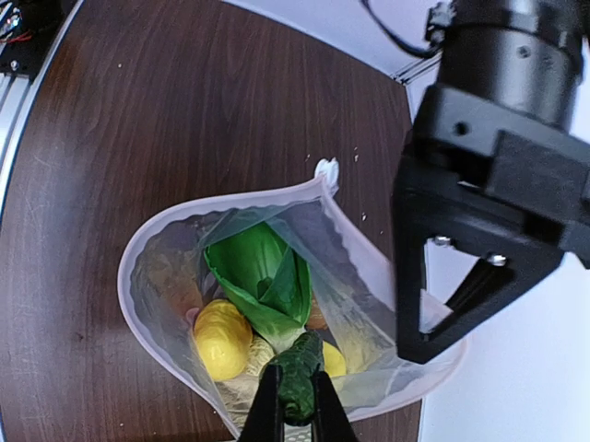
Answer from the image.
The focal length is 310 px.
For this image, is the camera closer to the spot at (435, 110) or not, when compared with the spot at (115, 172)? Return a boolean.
True
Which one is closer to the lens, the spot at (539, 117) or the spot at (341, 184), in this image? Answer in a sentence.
In the depth comparison of the spot at (539, 117) and the spot at (341, 184), the closer one is the spot at (539, 117).
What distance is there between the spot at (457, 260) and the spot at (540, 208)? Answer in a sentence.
Measured in 3D, the distance from the spot at (457, 260) to the spot at (540, 208) is 57.4 centimeters.
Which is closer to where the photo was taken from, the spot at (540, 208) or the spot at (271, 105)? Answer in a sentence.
Between the spot at (540, 208) and the spot at (271, 105), the one closer to the camera is the spot at (540, 208).
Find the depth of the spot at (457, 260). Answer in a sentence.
From the viewpoint of this photo, the spot at (457, 260) is 56.8 centimeters away.
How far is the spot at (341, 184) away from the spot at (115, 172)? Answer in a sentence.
distance from the spot at (341, 184) to the spot at (115, 172) is roughly 34.4 centimeters
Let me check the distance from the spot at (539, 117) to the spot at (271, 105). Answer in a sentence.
The Euclidean distance from the spot at (539, 117) to the spot at (271, 105) measures 43.9 centimeters.
